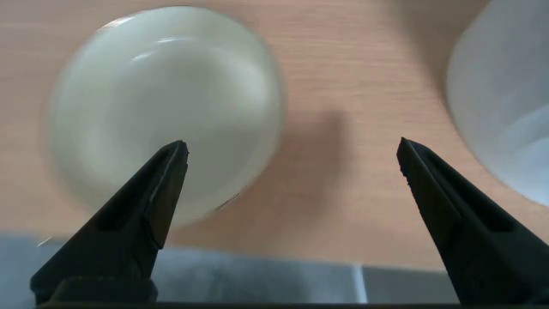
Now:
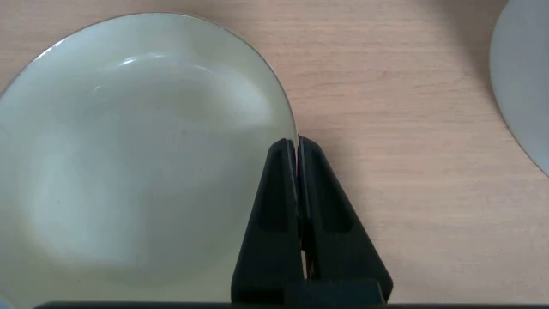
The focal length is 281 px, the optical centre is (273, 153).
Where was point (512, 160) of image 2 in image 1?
[457, 153]
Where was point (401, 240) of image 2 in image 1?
[368, 210]
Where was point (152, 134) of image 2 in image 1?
[176, 119]
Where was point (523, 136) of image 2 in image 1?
[465, 135]
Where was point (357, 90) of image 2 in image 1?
[341, 94]
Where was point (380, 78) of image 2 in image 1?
[359, 85]
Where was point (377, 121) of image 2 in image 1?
[355, 118]
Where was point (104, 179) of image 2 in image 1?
[135, 152]
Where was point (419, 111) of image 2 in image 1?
[388, 112]
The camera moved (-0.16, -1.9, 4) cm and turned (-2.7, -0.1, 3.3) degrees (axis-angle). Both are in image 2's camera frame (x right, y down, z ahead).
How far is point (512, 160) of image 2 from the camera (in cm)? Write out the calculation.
Same point in image 1: (457, 153)
Lens distortion: small
With the camera's turn undone = (457, 153) rotated by (2.7, 0.1, -3.3) degrees = (457, 129)
Parallax in x = 457 - 512 = -55 px
Pixels from centre = 457 - 273 = 184 px
Depth = (focal length * move right - pixels from centre * move ahead) / parallax = (281 * (-0.16) - 184 * 4) / (-55) = (-44.96 - 736) / (-55) = -780.96 / (-55) = 14.2 cm
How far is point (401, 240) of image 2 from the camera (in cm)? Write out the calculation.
Same point in image 1: (368, 210)
Lens distortion: small
With the camera's turn undone = (368, 210) rotated by (2.7, 0.1, -3.3) degrees = (371, 191)
Parallax in y = 191 - 240 = -49 px
Pixels from centre = 191 - 153 = 38 px
Depth = (focal length * move down - pixels from centre * move ahead) / parallax = (281 * (-1.9) - 38 * 4) / (-49) = (-533.9 - 152) / (-49) = -685.9 / (-49) = 14.0 cm
